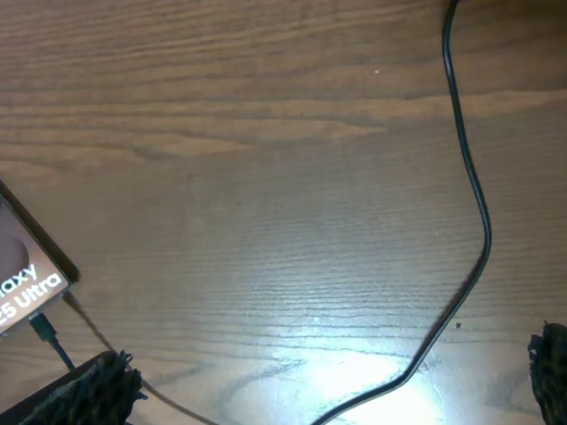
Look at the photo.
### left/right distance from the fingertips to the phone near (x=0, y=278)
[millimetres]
281 millimetres to the left

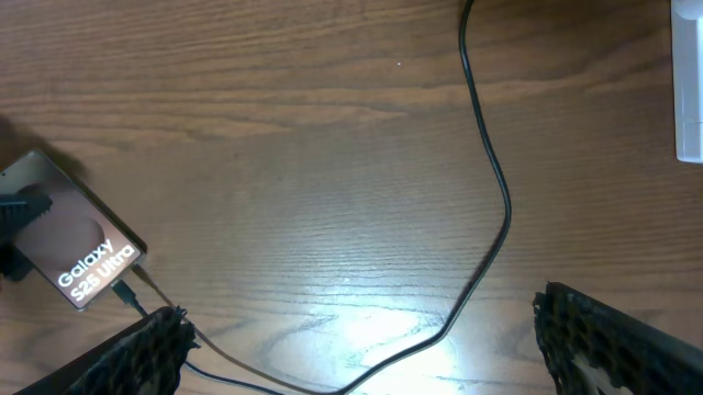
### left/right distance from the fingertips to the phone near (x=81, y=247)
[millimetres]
276 millimetres to the left

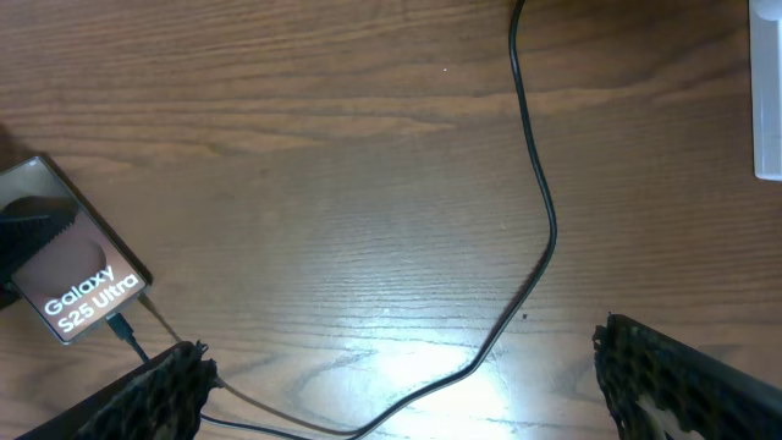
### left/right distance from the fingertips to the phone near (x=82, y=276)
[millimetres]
286 millimetres to the left

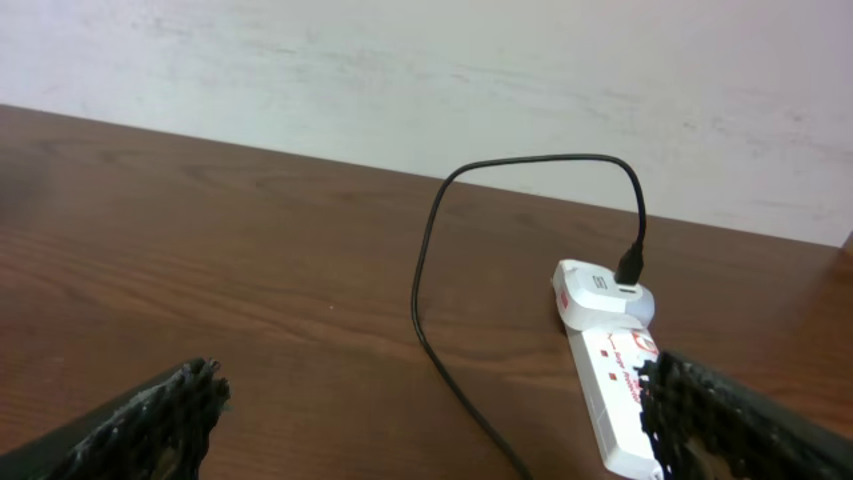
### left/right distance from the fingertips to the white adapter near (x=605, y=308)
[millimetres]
138 millimetres to the right

